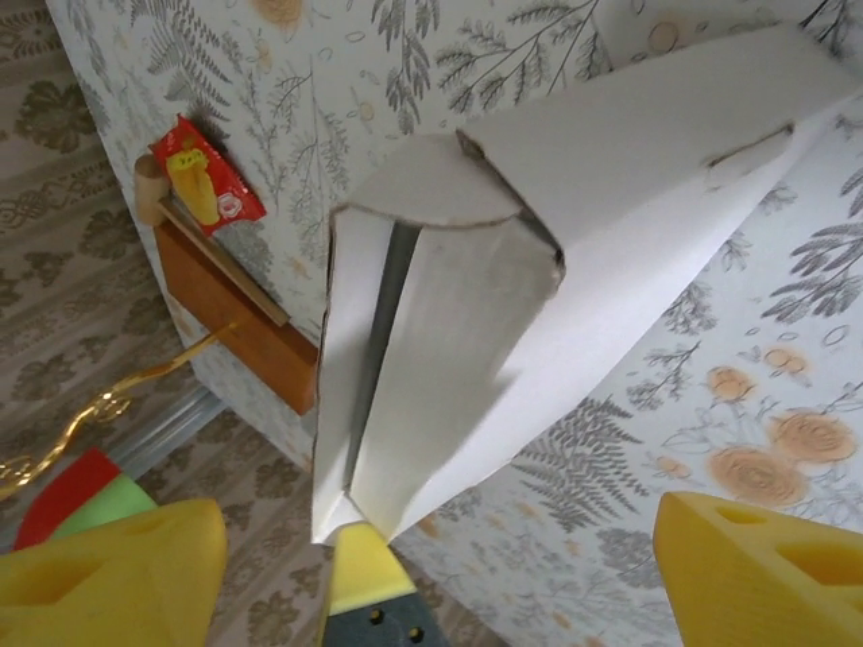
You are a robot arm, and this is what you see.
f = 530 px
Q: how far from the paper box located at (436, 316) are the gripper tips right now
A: 41 mm
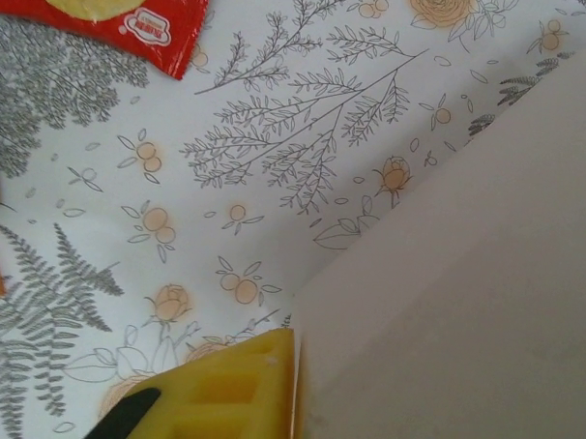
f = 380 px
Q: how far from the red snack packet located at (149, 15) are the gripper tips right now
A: 187 mm
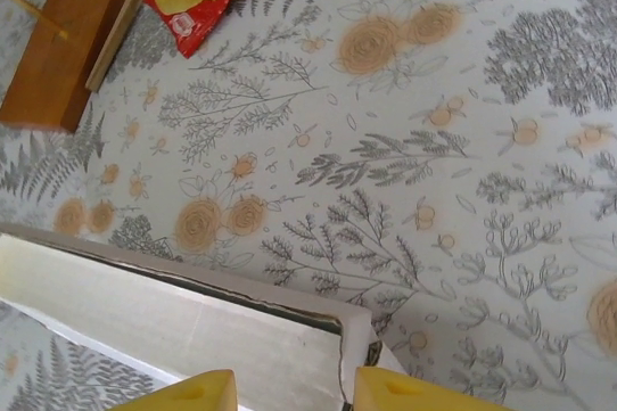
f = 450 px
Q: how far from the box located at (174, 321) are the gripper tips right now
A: 64 mm
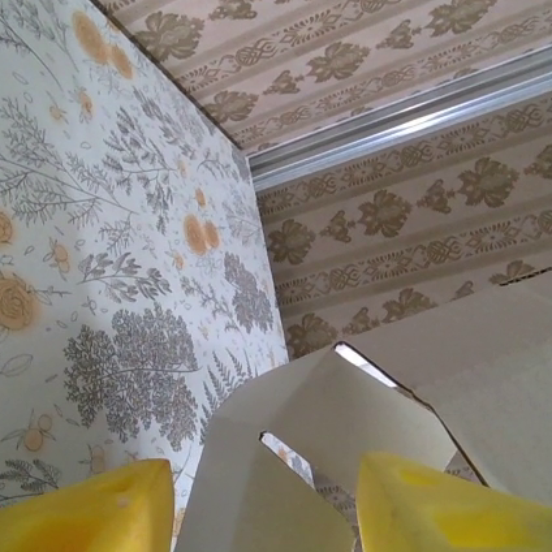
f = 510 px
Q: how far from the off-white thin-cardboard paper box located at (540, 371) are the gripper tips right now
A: 63 mm
